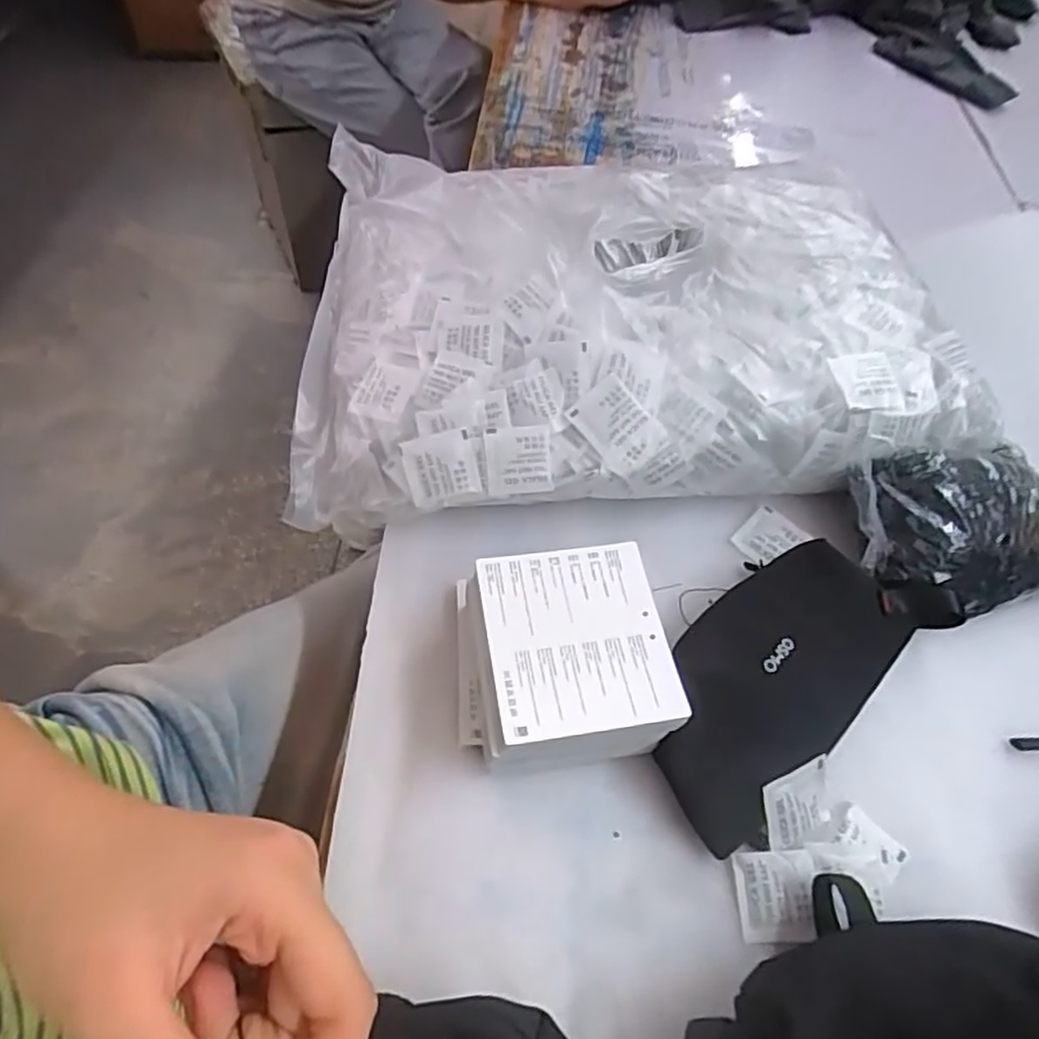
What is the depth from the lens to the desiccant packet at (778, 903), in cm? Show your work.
Opposite edges: (772, 852), (772, 944)
Real size parallel to the image plane ~ 4.5 cm
Size in pixels = 944 - 852 = 92 px
Focal length ~ 690 px
Depth = focal length * real size / size in pixels = 690 * 4.5 / 92 = 33.8 cm
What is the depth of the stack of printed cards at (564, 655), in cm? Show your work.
Opposite edges: (560, 550), (590, 762)
Real size parallel to the image plane ~ 11.6 cm
Size in pixels = sqrt((590 - 560)**2 + (762 - 550)**2) = 214 px
Depth = focal length * real size / size in pixels = 690 * 11.6 / 214 = 37.4 cm
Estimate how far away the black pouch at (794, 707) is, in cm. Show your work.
Opposite edges: (937, 585), (701, 840)
Real size parallel to the image plane ~ 19.5 cm
Size in pixels = sqrt((937 - 701)**2 + (840 - 585)**2) = 347 px
Depth = focal length * real size / size in pixels = 690 * 19.5 / 347 = 38.8 cm
